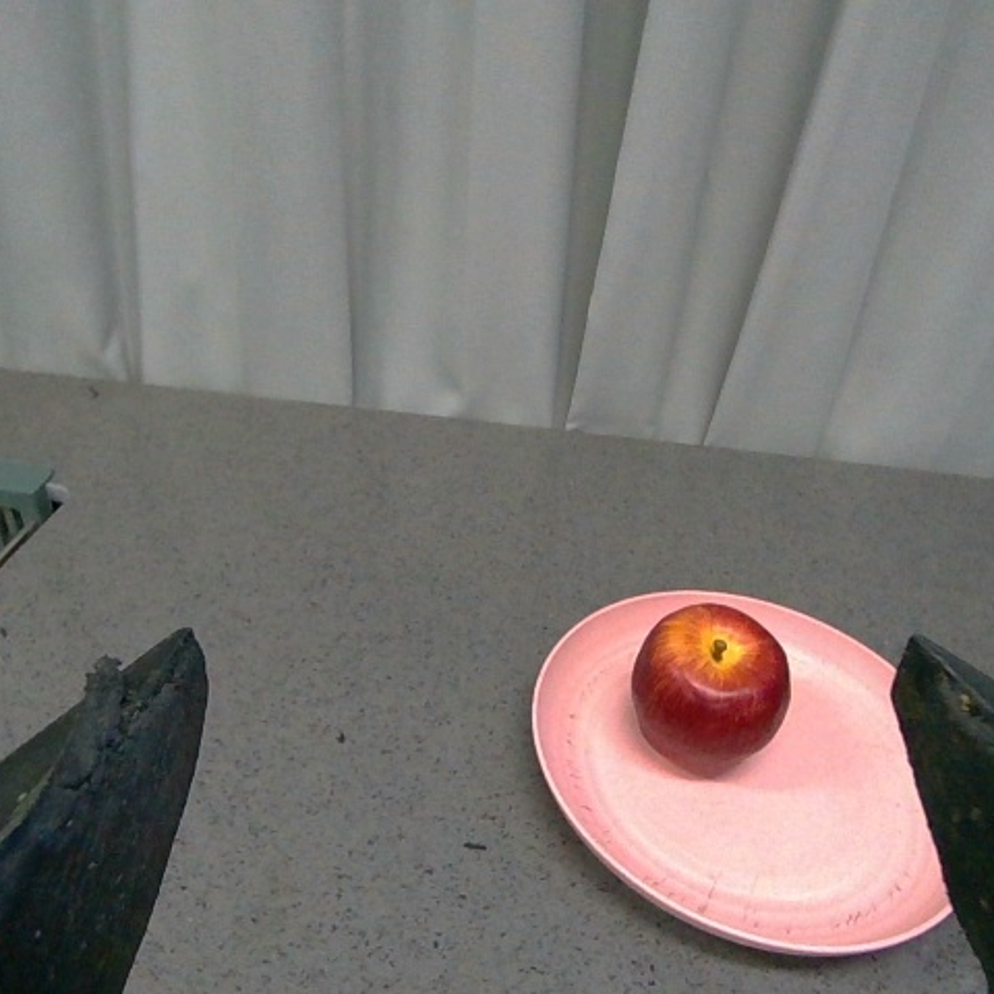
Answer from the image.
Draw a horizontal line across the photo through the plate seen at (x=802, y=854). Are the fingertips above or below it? above
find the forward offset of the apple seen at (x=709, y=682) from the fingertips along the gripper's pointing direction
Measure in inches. 8.9 inches
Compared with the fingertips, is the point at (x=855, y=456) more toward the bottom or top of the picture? top
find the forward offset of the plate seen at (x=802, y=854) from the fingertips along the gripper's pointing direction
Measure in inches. 7.2 inches
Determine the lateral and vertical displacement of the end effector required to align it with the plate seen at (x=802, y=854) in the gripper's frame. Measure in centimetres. 15.3 centimetres to the right; 27.8 centimetres down
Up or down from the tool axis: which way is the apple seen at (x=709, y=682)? down
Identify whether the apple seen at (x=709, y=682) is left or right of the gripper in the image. right
